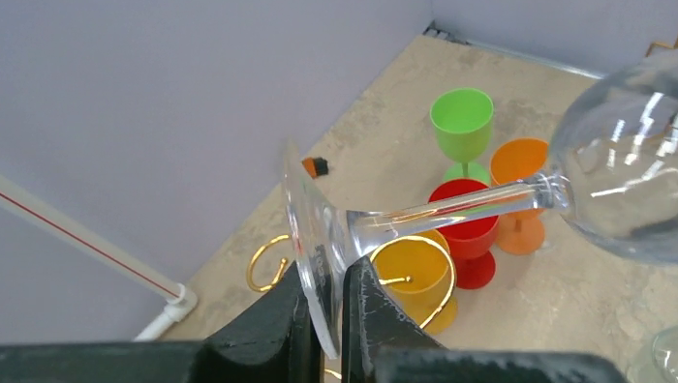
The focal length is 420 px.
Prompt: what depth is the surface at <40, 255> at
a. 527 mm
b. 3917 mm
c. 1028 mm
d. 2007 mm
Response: a

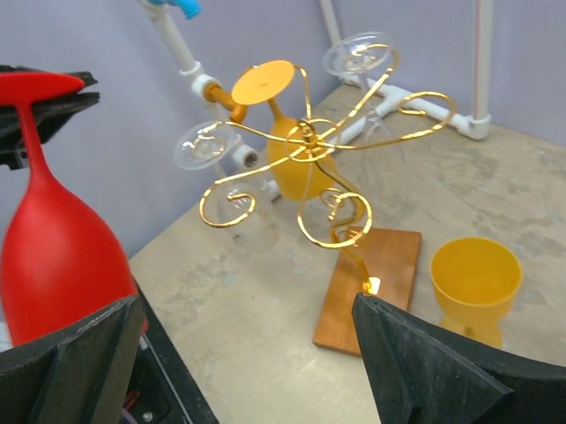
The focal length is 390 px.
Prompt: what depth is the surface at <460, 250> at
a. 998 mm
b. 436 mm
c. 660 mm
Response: b

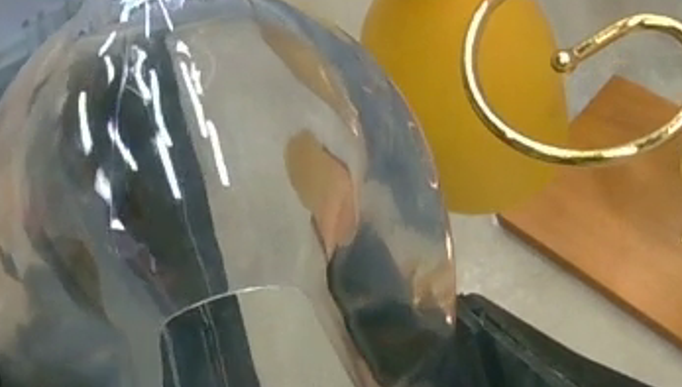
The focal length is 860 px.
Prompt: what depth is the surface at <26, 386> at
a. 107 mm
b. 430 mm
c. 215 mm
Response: a

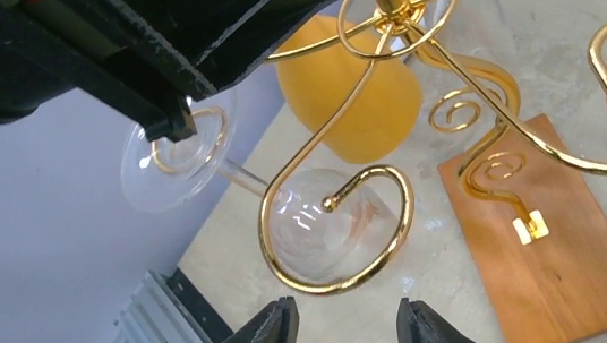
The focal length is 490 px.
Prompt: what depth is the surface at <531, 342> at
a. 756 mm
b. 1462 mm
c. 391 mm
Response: c

